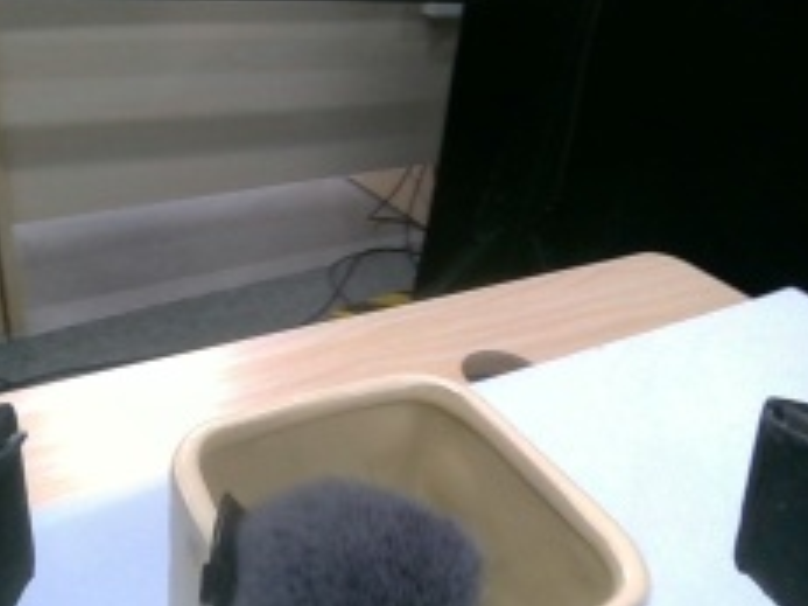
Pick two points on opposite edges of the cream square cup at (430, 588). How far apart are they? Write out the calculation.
Actual size ≈ 9.9 cm
Edge pixels: (169, 588), (645, 588)
Size in pixels = 645 - 169 = 476 px
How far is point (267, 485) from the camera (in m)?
0.187
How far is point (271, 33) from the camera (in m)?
1.393
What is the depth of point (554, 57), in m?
1.220
